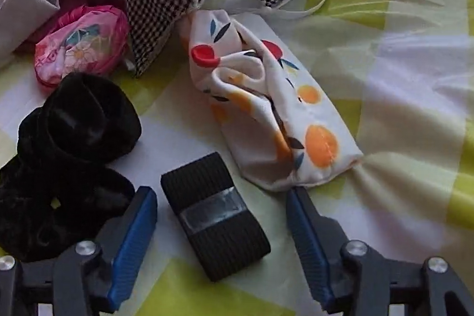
> Toward the pink round pouch at (83, 48) in the image: is the black velvet scrunchie moved up or down?
up
> Seen from the camera, does the black velvet scrunchie have to move closer or farther to get over to the pink round pouch at (83, 48)?
farther
> To get to the white fruit-print pouch at (265, 100) in this view, which way must the yellow-and-white checked cloth at (431, 86) slide, left or right?
left
> Judging by the image, which way, down or up, should the white fruit-print pouch at (265, 100) go to reach the pink round pouch at (83, 48)?
up
